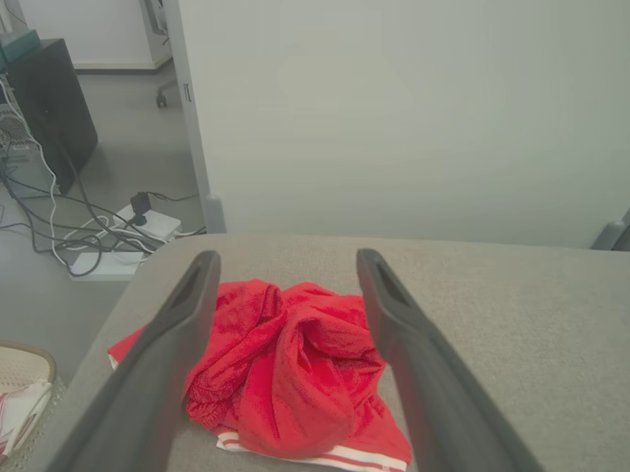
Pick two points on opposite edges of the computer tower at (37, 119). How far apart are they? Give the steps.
True size ~ 47.2 cm
Edge pixels: (8, 67), (73, 181)
Size in the image = sqrt((73 - 8)**2 + (181 - 67)**2) = 131 px
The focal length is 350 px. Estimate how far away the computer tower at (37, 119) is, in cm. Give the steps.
Distance from the camera = focal length * true size / size in the image = 350 * 47.2 / 131 = 126.1 cm
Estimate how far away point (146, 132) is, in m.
1.929
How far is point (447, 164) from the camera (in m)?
0.735
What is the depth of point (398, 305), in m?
0.080
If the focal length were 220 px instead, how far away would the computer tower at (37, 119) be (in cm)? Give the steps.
Distance from the camera = focal length * true size / size in the image = 220 * 47.2 / 131 = 79.3 cm
